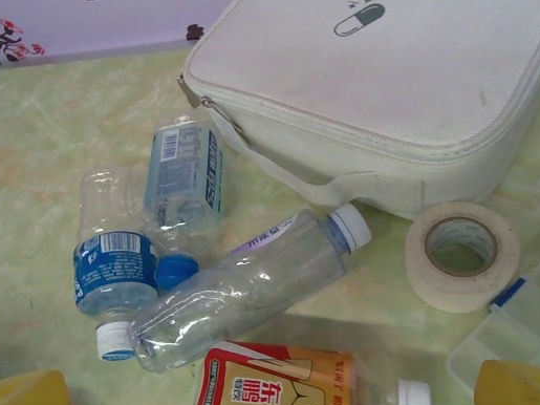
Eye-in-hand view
Should the camera swing right or left to carry the tape roll away from the centre of the view? left
Which side of the image, left or right, is farther from the white zip case @ column 396, row 89? left
If a level laser beam moves downward across the image from its top, which of the amber bottle @ column 292, row 399 or the tape roll does it cross first? the tape roll
Which way would a fan aimed from the amber bottle @ column 292, row 399 at the tape roll push the air, right or left as seen by the camera? right
